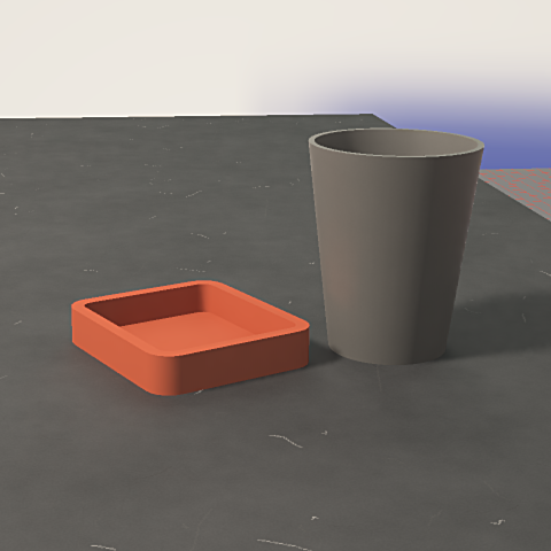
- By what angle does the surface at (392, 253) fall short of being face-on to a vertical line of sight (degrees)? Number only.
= 83
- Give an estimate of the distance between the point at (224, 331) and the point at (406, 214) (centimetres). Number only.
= 12.7
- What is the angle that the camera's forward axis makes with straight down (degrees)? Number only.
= 74
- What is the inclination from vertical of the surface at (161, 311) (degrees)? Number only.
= 1
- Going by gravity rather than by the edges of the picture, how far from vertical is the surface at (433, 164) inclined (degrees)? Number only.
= 7
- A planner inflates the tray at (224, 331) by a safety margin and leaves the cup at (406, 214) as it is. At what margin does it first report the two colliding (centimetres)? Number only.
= 1.5
